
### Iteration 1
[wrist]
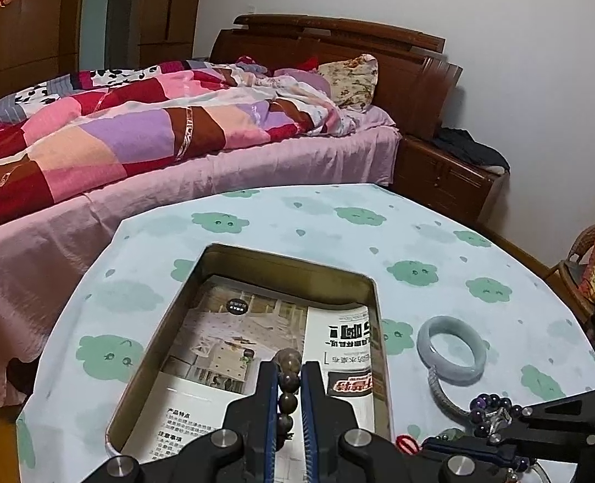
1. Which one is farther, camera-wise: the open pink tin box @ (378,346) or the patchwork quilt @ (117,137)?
The patchwork quilt
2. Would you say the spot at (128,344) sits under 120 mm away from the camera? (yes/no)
No
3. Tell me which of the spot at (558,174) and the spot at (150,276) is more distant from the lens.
The spot at (558,174)

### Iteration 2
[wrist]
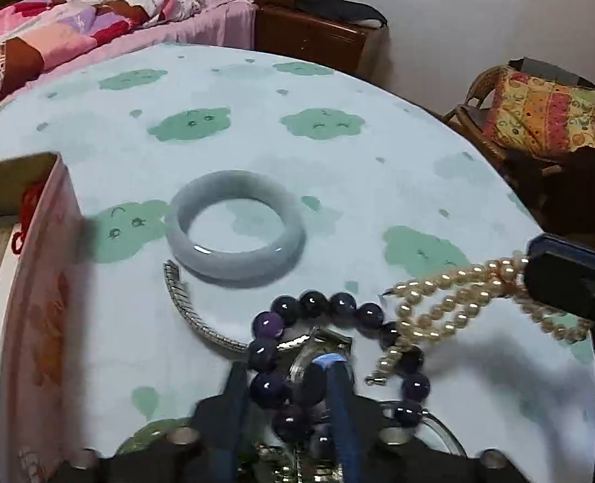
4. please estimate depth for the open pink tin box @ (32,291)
Around 98 mm
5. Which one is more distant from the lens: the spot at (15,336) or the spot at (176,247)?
The spot at (176,247)

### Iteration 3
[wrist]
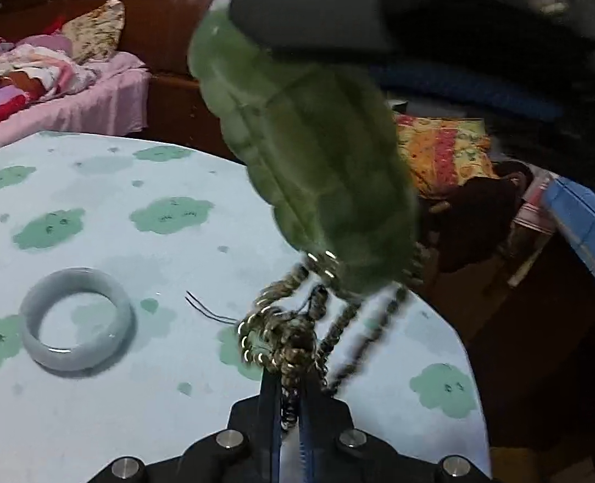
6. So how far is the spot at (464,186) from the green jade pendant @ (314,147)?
Around 922 mm
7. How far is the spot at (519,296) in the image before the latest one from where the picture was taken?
Around 98 mm

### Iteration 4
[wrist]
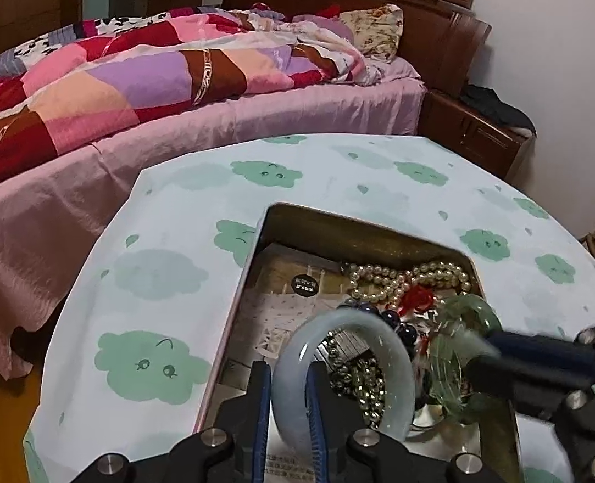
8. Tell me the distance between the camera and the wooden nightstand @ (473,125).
Around 1368 mm
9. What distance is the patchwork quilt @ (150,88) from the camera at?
Around 692 mm
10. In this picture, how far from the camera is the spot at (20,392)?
Around 592 mm
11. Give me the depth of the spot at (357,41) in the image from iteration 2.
Around 1245 mm

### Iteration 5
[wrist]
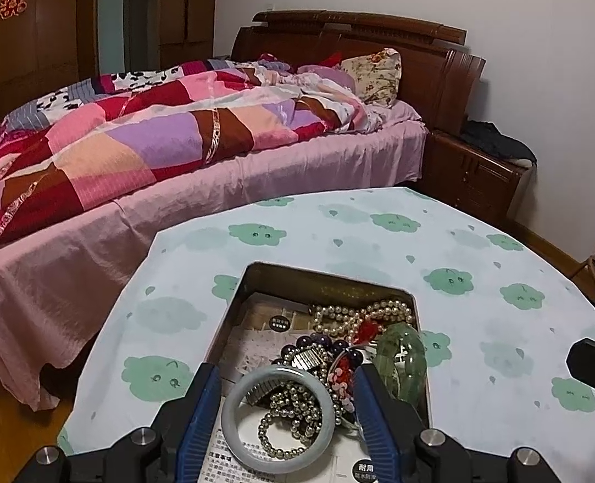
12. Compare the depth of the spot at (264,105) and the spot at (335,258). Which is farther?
The spot at (264,105)
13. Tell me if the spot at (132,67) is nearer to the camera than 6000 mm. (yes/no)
Yes
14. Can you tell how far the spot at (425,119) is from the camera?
Around 1671 mm
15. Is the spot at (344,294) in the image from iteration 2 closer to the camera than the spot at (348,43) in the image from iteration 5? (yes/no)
Yes
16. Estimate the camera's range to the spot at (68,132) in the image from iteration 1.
Around 710 mm
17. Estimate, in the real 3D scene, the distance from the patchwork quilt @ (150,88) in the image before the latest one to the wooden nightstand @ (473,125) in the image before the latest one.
Around 1356 mm
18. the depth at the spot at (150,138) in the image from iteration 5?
Around 813 mm
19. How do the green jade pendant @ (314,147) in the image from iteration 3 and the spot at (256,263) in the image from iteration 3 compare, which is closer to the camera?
The green jade pendant @ (314,147) in the image from iteration 3
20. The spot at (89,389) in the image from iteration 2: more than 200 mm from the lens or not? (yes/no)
No
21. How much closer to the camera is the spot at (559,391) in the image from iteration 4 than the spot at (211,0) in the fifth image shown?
2697 mm
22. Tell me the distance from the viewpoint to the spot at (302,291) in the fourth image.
Around 221 mm
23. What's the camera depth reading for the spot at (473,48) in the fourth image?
Around 1343 mm
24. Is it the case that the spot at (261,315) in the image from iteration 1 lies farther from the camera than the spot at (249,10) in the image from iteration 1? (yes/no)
No
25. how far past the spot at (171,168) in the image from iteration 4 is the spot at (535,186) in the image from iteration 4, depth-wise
Around 1247 mm
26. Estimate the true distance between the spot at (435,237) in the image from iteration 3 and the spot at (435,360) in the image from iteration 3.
Around 766 mm
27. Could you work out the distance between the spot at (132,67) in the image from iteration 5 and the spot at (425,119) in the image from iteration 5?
Around 3058 mm
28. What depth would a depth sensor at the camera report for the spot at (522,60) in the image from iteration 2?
Around 906 mm
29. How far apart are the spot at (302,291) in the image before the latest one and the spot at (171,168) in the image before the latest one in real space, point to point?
Around 185 mm
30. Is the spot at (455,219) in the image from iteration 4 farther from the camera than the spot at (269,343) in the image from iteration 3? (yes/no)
Yes
